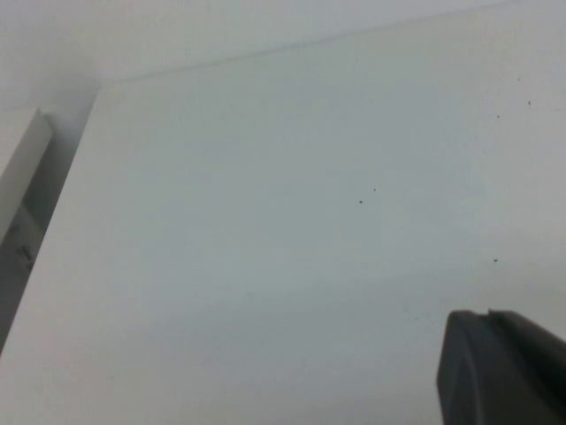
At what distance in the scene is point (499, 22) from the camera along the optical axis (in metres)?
0.484

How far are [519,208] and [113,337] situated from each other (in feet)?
0.792

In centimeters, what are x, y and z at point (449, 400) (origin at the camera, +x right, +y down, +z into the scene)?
(3.3, 3.7, 11.0)

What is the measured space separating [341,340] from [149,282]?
0.427 feet

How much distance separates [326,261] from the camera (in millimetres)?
311

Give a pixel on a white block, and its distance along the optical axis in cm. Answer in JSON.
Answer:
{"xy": [19, 163], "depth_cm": 49.4}

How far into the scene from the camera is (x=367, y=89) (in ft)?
1.473

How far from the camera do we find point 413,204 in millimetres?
331

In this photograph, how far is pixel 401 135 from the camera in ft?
1.276

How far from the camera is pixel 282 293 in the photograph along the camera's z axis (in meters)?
0.300

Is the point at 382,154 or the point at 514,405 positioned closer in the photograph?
the point at 514,405

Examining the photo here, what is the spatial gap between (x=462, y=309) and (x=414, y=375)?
44mm

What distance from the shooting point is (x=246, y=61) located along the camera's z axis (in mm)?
543

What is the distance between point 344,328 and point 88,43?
415mm

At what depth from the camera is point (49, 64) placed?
0.546 metres

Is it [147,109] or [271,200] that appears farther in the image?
[147,109]

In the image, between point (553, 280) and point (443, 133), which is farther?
point (443, 133)

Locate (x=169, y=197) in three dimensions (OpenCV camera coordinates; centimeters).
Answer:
(-8.5, -1.5, 39.6)
